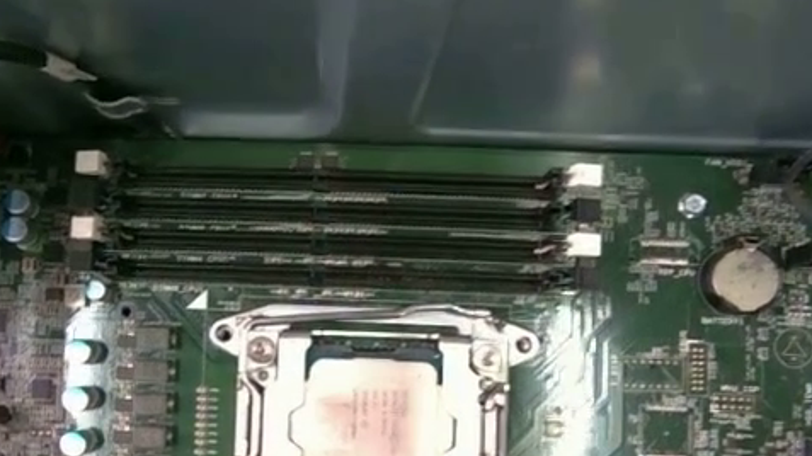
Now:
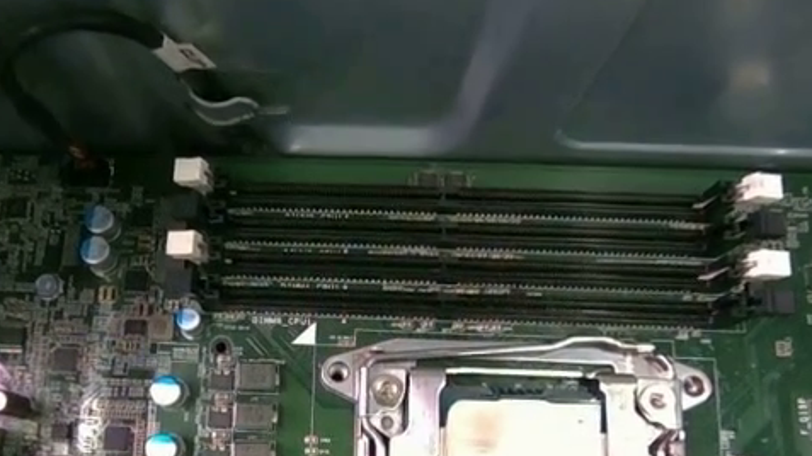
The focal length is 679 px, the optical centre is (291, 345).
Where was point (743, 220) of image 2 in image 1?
[567, 205]
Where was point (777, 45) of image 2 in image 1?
[572, 66]
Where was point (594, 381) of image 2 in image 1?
[436, 342]
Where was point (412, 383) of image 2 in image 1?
[282, 344]
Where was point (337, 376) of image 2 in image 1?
[224, 337]
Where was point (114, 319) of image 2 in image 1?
[36, 287]
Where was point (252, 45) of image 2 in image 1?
[127, 61]
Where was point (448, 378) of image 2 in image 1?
[315, 339]
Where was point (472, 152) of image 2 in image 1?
[346, 135]
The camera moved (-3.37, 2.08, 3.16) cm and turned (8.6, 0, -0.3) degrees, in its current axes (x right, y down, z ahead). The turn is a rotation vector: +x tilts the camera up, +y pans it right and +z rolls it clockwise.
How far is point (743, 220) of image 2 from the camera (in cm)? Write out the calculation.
Match in image 1: (567, 205)
Lens distortion: small
With the camera's turn undone = (567, 205) rotated by (-8.6, 0, 0.3) degrees = (562, 310)
Shift in x = 562 - 743 = -181 px
Pixels from centre = 562 - 291 = 271 px
Depth = (focal length * move right - pixels from centre * move ahead) / shift = (679 * (-3.37) - 271 * 3.16) / (-181) = (-2288.23 - 856.36) / (-181) = -3144.59 / (-181) = 17.4 cm
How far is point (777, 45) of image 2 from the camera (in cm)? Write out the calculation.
Match in image 1: (572, 66)
Lens distortion: small
With the camera's turn undone = (572, 66) rotated by (-8.6, 0, 0.3) degrees = (560, 180)
Shift in x = 560 - 777 = -217 px
Pixels from centre = 560 - 291 = 269 px
Depth = (focal length * move right - pixels from centre * move ahead) / shift = (679 * (-3.37) - 269 * 3.16) / (-217) = (-2288.23 - 850.04) / (-217) = -3138.27 / (-217) = 14.5 cm
